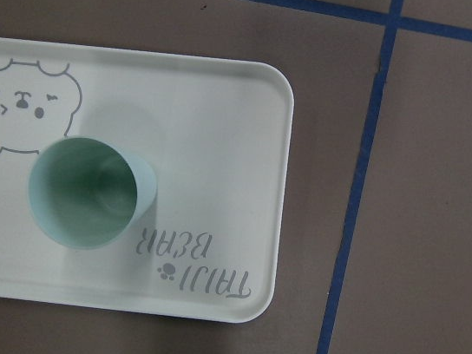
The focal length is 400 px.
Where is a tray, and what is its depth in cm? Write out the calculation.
Location: (208, 120)
Edges: (113, 309), (137, 51)
Size in pixels = sqrt((137 - 113)^2 + (309 - 51)^2) = 259 px
Actual size ≈ 22.5 cm
Depth = focal length * actual size / size in pixels = 400 * 22.5 / 259 = 34.7 cm
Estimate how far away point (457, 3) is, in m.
0.337
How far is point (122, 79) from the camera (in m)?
0.344
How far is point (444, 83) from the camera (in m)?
0.342
